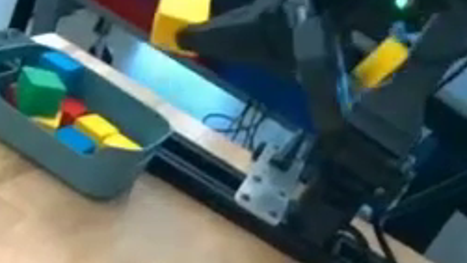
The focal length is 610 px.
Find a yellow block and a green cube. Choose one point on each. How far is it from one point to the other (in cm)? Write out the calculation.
Yellow block: at (185, 2), depth ≈ 38.0 cm
Green cube: at (40, 90), depth ≈ 48.8 cm
Offset across the image ≈ 13.1 cm
Depth offset = 48.8 - 38.0 = 10.8 cm
Total distance = √(offset across the image² + depth offset²) = √(13.1² + 10.8²) = 17.0 cm
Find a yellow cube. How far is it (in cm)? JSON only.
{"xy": [93, 125], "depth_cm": 52.3}
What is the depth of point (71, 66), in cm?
54.5
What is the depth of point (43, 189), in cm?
48.2
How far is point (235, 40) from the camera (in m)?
0.363
